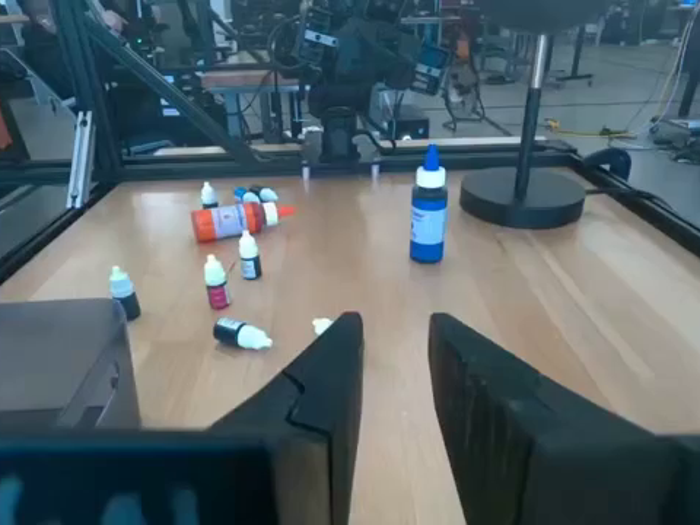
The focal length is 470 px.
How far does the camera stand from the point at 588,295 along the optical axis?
1.425 ft

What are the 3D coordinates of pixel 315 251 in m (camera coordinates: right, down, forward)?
(-0.037, -0.012, 0.518)

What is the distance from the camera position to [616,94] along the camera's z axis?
393.8 cm

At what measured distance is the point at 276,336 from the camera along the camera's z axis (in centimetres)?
38.8

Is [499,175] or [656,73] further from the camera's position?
[656,73]

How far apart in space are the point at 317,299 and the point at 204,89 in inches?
55.46

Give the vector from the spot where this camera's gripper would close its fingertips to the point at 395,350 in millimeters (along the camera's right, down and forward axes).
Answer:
(25, 50, 261)

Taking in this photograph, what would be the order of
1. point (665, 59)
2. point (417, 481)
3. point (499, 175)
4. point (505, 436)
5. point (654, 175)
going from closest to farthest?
1. point (505, 436)
2. point (417, 481)
3. point (499, 175)
4. point (654, 175)
5. point (665, 59)

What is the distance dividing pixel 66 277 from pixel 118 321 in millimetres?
259

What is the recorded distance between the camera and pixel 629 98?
12.817 feet

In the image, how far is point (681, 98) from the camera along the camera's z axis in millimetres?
3661

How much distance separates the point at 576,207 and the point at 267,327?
402mm

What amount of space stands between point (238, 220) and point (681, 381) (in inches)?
17.19

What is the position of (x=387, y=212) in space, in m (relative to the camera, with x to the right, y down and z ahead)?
(0.048, -0.065, 0.615)

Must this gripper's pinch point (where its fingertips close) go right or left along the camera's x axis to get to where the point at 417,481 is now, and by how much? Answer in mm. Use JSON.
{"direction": "right", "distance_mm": 27}

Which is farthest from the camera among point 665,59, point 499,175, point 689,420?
point 665,59

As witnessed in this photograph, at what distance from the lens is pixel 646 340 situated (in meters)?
0.38

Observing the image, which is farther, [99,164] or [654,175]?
[654,175]

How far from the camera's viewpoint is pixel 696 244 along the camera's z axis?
1.647 ft

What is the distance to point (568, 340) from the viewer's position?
0.38 metres

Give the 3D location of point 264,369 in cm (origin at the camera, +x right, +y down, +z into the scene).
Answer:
(-6.4, 8.0, 35.4)

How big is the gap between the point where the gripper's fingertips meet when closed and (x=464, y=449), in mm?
31

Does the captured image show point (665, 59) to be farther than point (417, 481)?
Yes

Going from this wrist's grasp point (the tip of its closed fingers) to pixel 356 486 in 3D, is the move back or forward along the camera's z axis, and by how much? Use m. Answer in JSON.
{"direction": "forward", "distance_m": 0.157}

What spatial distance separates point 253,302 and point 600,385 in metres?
0.29

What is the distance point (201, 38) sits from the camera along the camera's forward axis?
179.1 centimetres

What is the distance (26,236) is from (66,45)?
27.1cm
